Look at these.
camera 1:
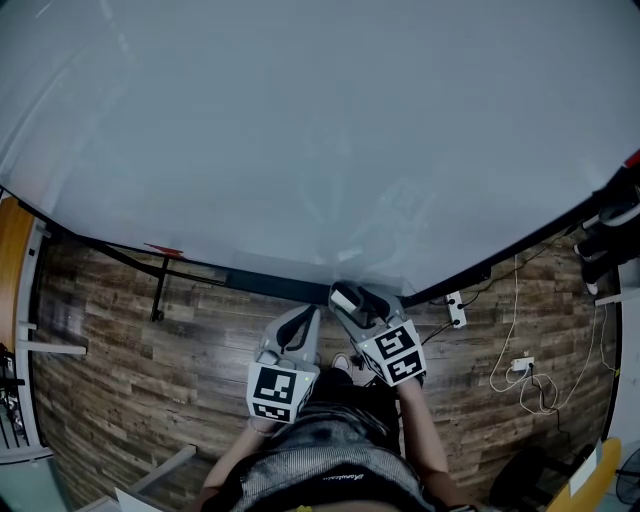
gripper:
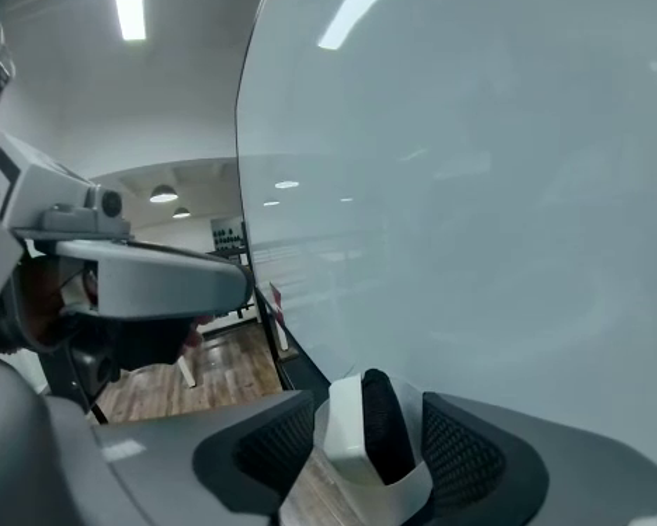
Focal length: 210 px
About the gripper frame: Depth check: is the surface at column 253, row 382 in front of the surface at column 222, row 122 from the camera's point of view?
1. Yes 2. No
1. Yes
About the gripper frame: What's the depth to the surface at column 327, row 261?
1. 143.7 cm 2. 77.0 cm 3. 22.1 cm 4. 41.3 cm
3. 22.1 cm
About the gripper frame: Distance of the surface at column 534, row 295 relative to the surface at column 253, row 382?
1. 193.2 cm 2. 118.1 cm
1. 193.2 cm
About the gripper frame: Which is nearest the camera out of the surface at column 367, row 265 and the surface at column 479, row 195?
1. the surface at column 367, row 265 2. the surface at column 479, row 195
2. the surface at column 479, row 195
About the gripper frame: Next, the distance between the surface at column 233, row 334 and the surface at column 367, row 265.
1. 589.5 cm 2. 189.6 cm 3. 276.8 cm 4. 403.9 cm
3. 276.8 cm
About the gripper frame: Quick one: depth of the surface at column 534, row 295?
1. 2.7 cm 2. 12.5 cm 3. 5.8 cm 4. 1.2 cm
3. 5.8 cm
